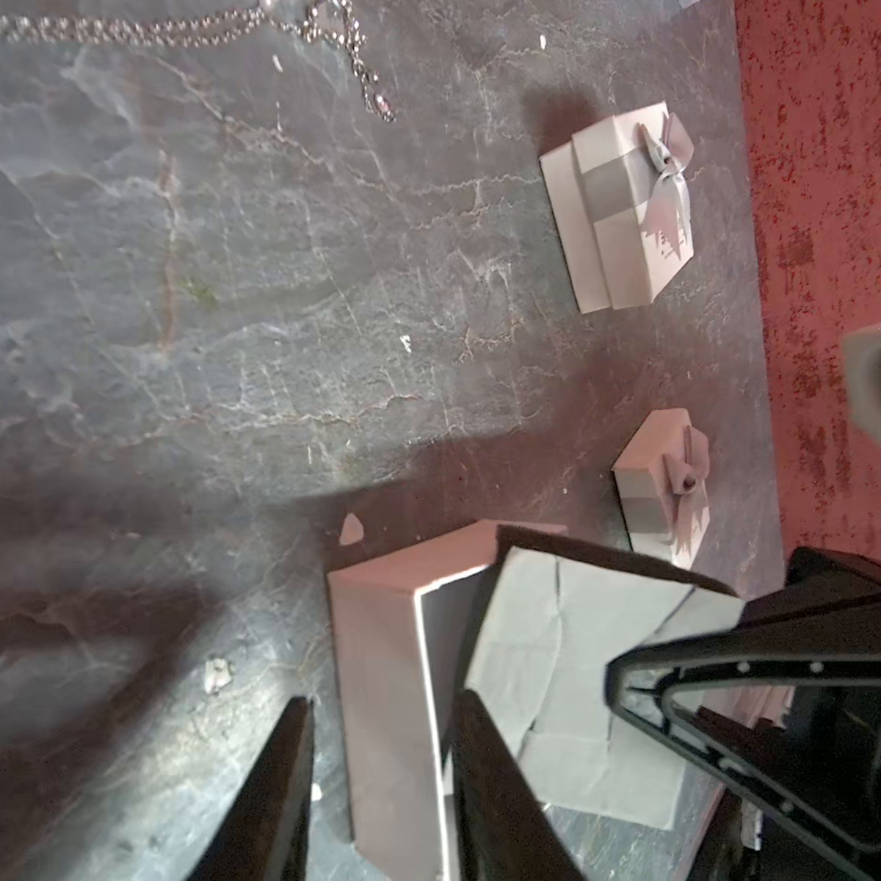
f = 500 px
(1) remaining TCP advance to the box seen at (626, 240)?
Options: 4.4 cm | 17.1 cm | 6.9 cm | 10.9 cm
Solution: 17.1 cm
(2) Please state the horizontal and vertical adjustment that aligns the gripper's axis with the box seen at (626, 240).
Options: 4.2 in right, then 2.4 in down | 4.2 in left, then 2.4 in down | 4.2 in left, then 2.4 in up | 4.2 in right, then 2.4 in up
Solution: 4.2 in right, then 2.4 in up
